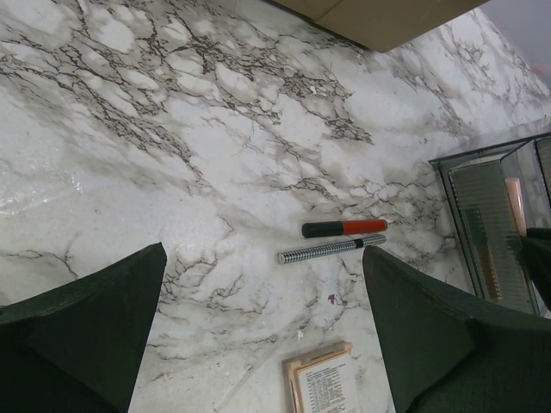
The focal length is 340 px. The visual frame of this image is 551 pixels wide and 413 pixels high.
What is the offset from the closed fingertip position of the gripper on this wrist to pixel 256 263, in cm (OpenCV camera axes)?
(-1.0, 2.3, 11.9)

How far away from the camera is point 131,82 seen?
0.226 m

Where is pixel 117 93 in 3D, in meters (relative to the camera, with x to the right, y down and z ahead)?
(-0.106, -0.077, 0.220)

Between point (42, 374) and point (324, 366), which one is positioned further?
point (324, 366)

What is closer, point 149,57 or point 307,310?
point 149,57

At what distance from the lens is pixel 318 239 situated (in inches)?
12.08

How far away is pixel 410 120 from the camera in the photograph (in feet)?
1.338

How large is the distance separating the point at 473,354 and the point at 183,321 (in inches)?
7.89

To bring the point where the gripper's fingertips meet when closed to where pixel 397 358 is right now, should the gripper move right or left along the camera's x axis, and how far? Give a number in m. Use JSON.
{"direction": "right", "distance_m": 0.045}

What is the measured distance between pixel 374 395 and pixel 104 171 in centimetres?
31.4

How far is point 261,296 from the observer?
0.876 ft

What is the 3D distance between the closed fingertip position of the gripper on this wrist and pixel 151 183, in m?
0.117

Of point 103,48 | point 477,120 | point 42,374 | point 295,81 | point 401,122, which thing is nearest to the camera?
point 42,374

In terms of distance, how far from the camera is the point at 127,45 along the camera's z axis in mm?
227

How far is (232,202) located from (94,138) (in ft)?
0.338

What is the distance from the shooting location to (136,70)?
8.99 inches

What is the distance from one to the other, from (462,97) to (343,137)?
273 millimetres

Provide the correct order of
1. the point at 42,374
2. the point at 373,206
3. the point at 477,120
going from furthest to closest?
the point at 477,120 → the point at 373,206 → the point at 42,374

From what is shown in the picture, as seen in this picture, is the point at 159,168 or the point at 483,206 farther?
the point at 483,206

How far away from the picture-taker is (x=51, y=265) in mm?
191

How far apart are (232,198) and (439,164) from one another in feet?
0.961

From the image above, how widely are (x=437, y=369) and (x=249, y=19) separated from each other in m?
0.295

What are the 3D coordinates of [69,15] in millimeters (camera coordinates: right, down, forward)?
(-131, -122, 208)

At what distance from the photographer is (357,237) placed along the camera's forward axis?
0.334 metres

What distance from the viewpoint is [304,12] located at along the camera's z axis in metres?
0.306

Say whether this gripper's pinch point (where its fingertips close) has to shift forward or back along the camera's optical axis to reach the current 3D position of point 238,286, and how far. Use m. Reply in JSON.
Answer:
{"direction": "forward", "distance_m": 0.107}

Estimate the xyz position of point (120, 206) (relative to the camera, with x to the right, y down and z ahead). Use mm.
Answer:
(-101, -3, 215)
